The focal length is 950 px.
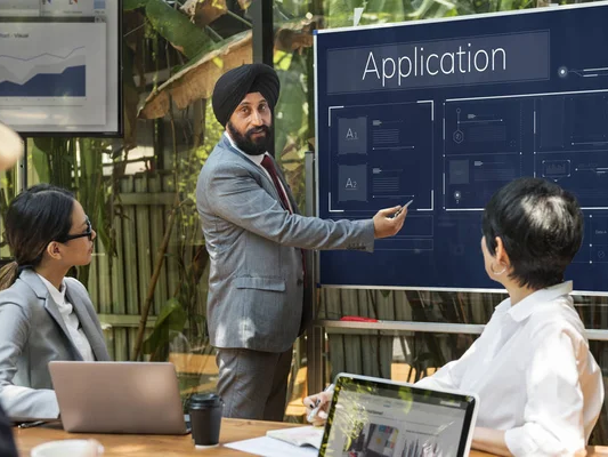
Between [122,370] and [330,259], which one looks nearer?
[122,370]

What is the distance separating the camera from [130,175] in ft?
16.1

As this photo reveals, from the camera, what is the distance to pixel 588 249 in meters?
3.66

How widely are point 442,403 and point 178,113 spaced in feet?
11.1

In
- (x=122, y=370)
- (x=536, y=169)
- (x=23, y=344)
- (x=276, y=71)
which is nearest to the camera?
(x=122, y=370)

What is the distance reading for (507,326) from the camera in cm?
211

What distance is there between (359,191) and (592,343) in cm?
116

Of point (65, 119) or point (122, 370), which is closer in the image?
point (122, 370)

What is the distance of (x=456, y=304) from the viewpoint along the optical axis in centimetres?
405

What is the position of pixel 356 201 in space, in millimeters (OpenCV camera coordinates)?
(225, -115, 4066)

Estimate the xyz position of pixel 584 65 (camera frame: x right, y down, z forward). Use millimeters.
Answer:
(1090, -632, 3682)

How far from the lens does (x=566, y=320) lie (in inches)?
76.7

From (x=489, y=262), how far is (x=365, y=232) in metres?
1.64

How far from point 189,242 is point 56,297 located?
2.07 meters

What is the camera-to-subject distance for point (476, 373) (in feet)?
6.94

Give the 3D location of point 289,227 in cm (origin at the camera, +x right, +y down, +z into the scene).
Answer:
(-6, 0, 366)

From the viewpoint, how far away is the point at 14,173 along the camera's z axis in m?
4.94

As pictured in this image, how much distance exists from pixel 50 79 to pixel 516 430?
3.40 meters

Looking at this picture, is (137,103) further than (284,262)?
Yes

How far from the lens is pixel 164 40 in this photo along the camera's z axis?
15.9 ft

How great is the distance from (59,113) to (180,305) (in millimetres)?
1130

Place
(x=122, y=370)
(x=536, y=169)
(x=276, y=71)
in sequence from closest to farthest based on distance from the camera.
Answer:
1. (x=122, y=370)
2. (x=536, y=169)
3. (x=276, y=71)

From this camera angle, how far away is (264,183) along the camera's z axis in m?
3.81
